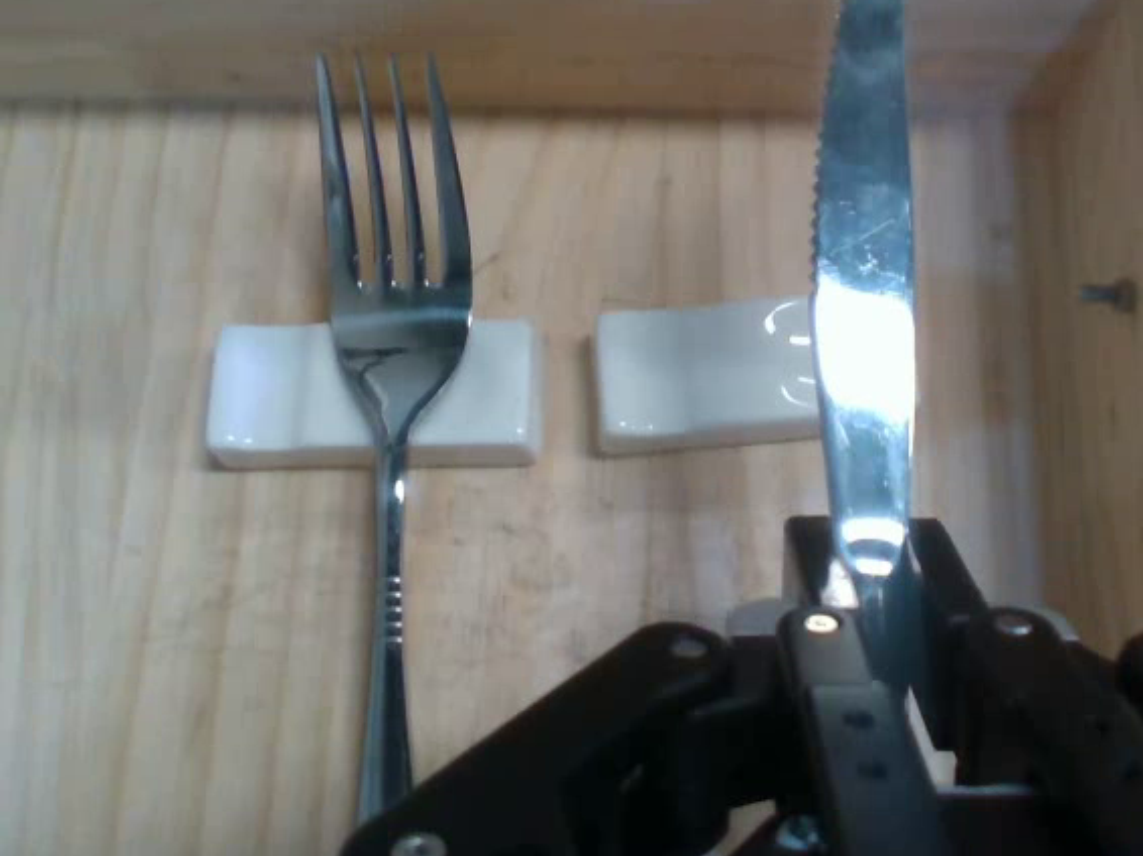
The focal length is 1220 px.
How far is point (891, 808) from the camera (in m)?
0.100
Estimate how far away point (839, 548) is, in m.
0.170
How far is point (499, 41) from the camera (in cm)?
29.4
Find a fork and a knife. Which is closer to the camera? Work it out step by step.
Fork: pixel (400, 332), depth ≈ 27.8 cm
Knife: pixel (863, 255), depth ≈ 17.8 cm
Comparison: 17.8 < 27.8
Closer to the camera: knife
